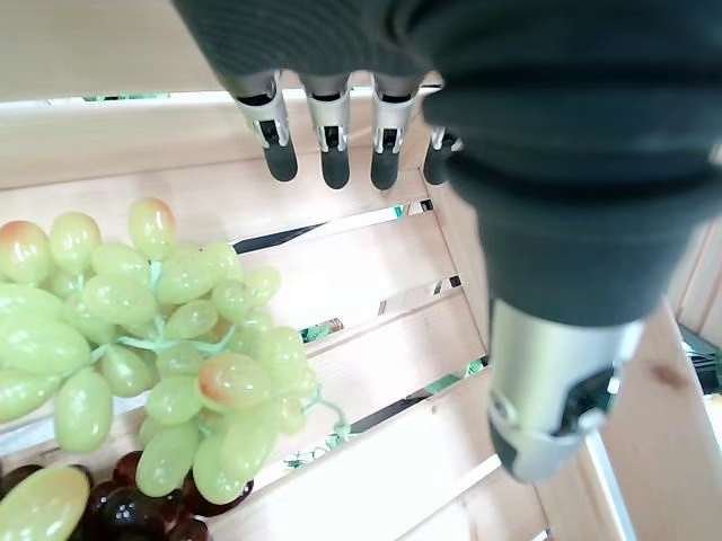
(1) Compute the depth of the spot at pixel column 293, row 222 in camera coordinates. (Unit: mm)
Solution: Roughly 237mm from the viewpoint.
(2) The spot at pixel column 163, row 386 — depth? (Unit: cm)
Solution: Its depth is about 14.5cm.
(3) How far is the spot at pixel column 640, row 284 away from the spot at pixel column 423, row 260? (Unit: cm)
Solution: About 21.3cm apart.
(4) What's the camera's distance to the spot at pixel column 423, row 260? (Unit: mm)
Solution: Close to 278mm.
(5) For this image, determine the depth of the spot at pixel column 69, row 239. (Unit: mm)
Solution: Approximately 147mm.
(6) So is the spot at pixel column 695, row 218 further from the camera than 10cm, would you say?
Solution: no
